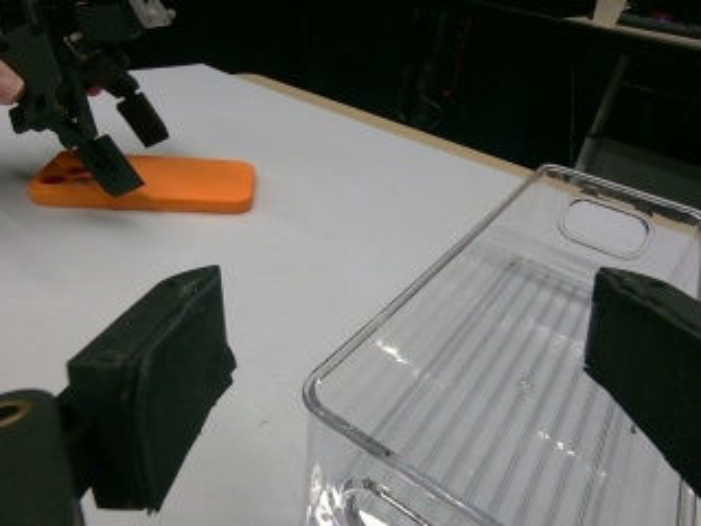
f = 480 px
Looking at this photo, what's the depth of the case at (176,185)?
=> 359 mm
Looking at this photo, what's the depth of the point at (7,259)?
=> 282 mm
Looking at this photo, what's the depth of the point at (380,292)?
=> 296 mm
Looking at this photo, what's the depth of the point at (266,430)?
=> 206 mm
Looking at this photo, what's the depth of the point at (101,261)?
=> 291 mm
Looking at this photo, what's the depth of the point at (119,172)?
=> 313 mm
